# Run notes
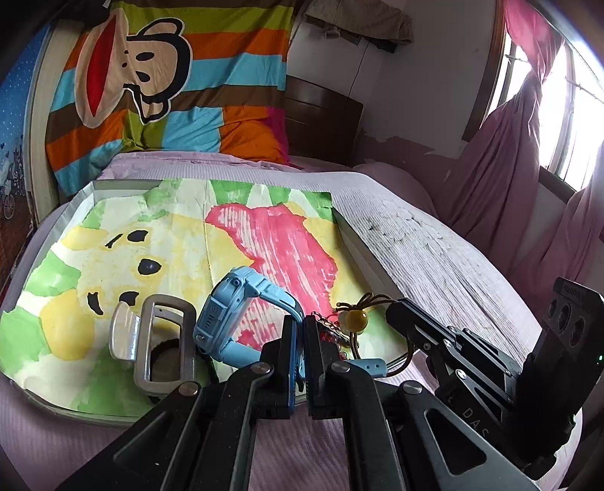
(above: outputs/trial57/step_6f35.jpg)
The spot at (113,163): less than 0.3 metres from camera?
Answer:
No.
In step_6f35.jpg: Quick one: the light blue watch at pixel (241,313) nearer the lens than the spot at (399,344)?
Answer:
Yes.
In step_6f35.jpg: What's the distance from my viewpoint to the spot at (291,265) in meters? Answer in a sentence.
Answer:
It's 0.256 metres away.
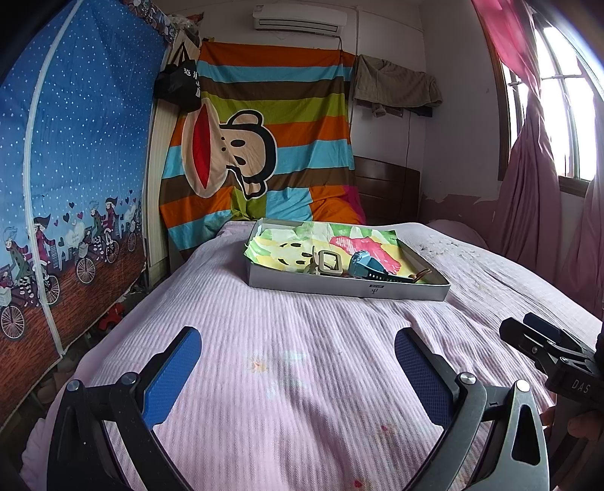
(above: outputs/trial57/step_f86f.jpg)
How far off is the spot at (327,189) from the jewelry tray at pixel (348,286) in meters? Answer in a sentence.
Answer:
It comes to 1.260 metres.
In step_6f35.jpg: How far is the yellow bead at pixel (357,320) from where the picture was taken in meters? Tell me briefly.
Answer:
0.158 metres.
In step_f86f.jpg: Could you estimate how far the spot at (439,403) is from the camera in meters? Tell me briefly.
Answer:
Close to 0.061 metres.
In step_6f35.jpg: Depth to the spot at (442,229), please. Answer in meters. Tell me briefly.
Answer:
About 0.441 metres from the camera.
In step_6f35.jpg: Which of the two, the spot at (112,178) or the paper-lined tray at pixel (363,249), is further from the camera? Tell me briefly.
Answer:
Farther: the spot at (112,178)
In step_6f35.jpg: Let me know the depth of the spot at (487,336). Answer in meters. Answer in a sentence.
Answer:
The spot at (487,336) sits about 0.234 metres away.
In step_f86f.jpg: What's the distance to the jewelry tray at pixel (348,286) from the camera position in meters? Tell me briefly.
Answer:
Roughly 0.315 metres.
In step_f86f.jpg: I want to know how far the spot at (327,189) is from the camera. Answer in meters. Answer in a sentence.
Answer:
It's roughly 1.461 metres from the lens.
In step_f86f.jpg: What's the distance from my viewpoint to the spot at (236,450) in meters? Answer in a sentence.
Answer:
It's roughly 0.100 metres from the lens.
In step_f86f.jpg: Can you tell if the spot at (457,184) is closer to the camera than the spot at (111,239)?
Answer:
No.
